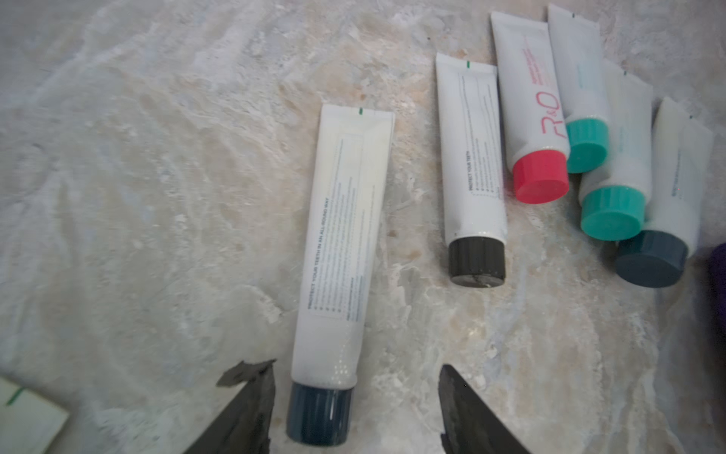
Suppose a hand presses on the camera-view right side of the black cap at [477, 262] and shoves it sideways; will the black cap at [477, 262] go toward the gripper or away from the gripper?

toward the gripper

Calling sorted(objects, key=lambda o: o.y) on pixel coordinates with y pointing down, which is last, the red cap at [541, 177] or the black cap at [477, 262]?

the black cap

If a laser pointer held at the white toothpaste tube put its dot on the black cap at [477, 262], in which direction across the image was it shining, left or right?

right

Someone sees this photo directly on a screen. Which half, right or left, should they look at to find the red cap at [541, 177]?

right

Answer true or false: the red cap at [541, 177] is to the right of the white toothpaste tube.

true

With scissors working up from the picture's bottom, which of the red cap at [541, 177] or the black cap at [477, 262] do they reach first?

the black cap

